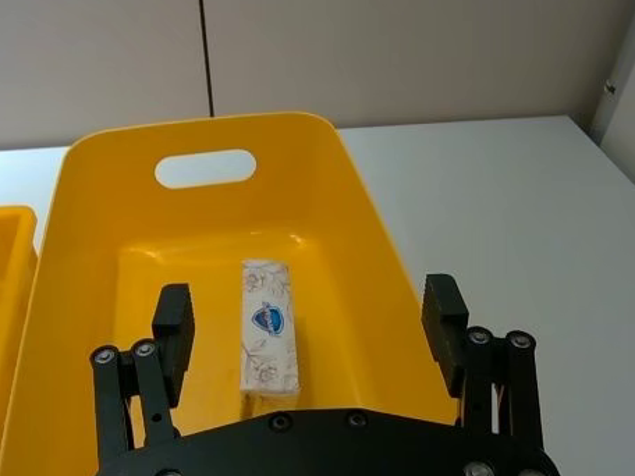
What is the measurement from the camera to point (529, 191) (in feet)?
1.785

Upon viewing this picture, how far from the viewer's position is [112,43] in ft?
1.720

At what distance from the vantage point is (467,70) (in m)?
0.597

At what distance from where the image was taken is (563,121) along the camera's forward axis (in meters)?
0.641

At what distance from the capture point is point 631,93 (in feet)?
1.954

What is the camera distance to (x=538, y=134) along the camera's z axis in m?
0.619

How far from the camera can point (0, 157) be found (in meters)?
0.558

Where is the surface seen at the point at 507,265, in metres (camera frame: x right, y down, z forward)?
(0.159, 0.022, 0.470)

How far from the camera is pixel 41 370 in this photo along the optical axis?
0.899ft

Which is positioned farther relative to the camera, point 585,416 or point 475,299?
point 475,299

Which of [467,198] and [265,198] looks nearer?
[265,198]

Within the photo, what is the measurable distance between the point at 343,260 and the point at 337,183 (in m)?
0.060

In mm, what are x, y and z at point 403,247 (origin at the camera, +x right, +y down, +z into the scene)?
(74, 7, 482)

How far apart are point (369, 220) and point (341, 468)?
24.9cm

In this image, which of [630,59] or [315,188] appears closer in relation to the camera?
[315,188]

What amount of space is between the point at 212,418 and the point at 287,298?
9.5cm

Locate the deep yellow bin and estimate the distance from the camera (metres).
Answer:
(202, 137), 0.424 metres

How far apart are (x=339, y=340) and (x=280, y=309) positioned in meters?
0.087
